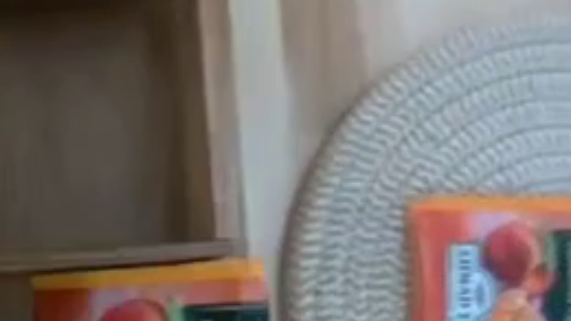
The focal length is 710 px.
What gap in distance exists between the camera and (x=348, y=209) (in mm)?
242

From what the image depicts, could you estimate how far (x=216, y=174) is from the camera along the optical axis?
18.8 cm

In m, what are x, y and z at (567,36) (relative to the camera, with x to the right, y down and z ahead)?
(0.096, -0.042, 0.277)

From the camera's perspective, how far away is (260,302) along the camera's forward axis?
0.592 feet

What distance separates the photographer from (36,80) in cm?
21.8

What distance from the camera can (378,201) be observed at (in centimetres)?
24.6

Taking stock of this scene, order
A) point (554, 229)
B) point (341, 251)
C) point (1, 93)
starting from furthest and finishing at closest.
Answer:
1. point (554, 229)
2. point (341, 251)
3. point (1, 93)

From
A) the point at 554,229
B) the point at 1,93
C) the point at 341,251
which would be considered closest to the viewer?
the point at 1,93

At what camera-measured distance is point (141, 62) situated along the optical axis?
227 millimetres

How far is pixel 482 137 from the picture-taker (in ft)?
0.855

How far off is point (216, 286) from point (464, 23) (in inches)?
5.65

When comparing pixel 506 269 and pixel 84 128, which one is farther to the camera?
pixel 506 269

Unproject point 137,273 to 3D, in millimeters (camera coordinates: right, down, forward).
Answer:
(-39, 30, 184)

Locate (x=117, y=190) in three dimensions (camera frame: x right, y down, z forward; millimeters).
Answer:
(-53, 9, 222)

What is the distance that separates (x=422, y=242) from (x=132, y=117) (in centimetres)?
10.3

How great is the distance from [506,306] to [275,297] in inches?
3.02

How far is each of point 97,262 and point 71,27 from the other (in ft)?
0.265

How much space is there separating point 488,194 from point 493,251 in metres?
0.020

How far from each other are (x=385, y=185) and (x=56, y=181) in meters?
0.108

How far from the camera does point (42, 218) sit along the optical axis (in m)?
0.213

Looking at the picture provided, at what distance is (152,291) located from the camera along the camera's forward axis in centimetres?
18.5

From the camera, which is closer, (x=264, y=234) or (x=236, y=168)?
(x=236, y=168)

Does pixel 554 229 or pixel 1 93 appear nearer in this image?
pixel 1 93
